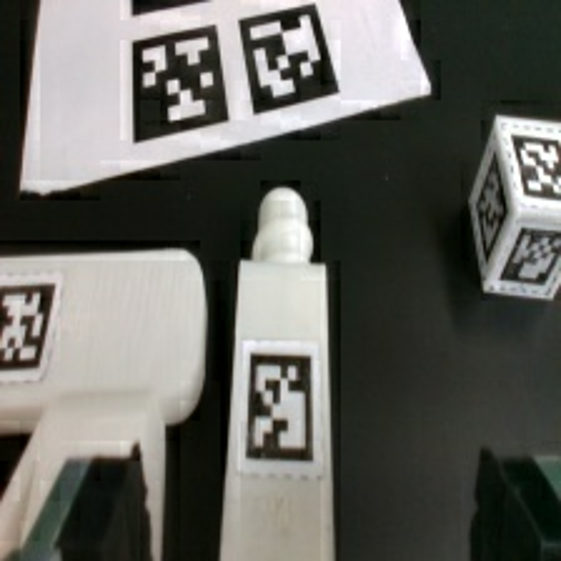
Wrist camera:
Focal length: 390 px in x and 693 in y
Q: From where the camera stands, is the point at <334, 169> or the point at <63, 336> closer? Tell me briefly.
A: The point at <63, 336> is closer to the camera.
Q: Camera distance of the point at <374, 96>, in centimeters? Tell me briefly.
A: It's 21.4 centimeters away.
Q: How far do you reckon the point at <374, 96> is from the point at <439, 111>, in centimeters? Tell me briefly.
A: Best guess: 3.4 centimeters.
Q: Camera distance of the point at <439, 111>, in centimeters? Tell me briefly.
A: Maybe 21.1 centimeters.
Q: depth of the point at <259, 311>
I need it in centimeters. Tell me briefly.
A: I'd estimate 13.0 centimeters.
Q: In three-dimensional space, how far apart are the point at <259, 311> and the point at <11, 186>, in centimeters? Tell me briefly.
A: 13.6 centimeters
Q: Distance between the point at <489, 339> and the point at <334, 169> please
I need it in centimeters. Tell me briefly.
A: Somewhere around 8.1 centimeters.
